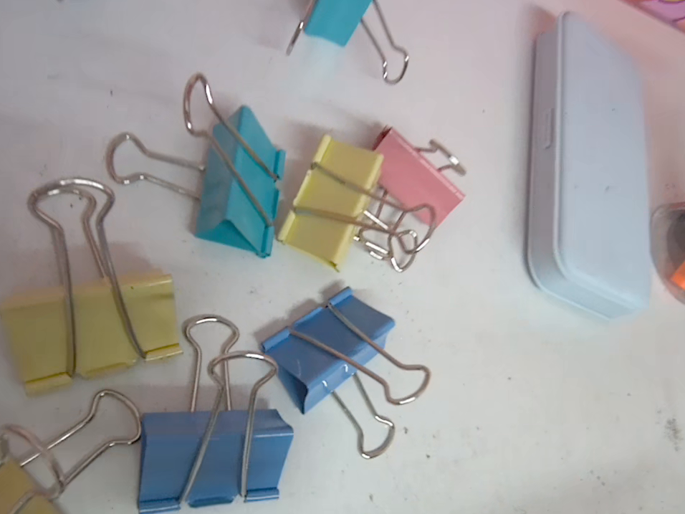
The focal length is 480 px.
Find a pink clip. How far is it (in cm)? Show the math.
Pixel: (415, 181)
Edges: (377, 139), (458, 204)
Apparent size = sqrt((458 - 377)^2 + (204 - 139)^2) = 104 px
True size ≈ 5.3 cm
Depth = focal length * true size / apparent size = 480 * 5.3 / 104 = 24.5 cm
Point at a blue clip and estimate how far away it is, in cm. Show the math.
Pixel: (215, 456)
Edges: (153, 413), (282, 419)
Apparent size = sqrt((282 - 153)^2 + (419 - 413)^2) = 129 px
True size ≈ 4.6 cm
Depth = focal length * true size / apparent size = 480 * 4.6 / 129 = 17.1 cm
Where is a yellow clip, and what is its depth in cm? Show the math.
Pixel: (319, 226)
Edges: (310, 255), (360, 147)
Apparent size = sqrt((360 - 310)^2 + (255 - 147)^2) = 119 px
True size ≈ 5.1 cm
Depth = focal length * true size / apparent size = 480 * 5.1 / 119 = 20.6 cm
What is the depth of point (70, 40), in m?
0.197
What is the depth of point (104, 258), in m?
0.186
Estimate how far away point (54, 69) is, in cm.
19.2
